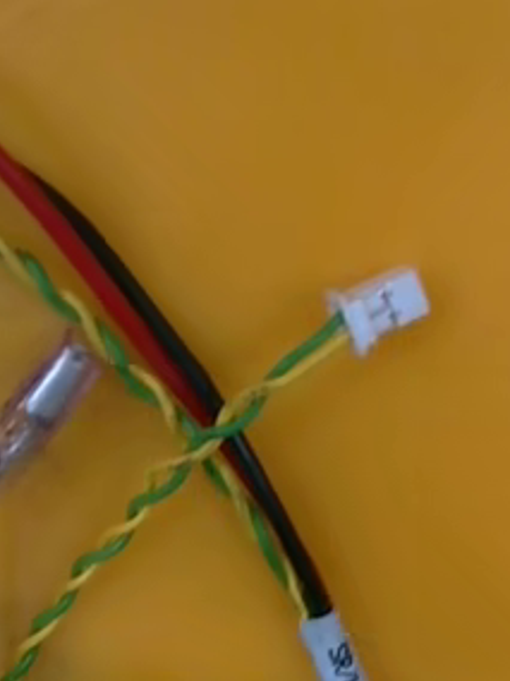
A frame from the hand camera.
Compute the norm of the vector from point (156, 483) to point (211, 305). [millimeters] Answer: Around 19 mm.
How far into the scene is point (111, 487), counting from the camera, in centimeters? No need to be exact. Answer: Somewhere near 10 cm.
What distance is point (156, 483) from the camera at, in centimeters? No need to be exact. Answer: It's roughly 10 cm from the lens.
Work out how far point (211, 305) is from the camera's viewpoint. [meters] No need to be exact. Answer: Maybe 0.09 m.
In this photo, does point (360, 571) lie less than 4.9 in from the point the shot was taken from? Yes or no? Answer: Yes.
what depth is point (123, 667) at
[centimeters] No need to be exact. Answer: Close to 11 cm.
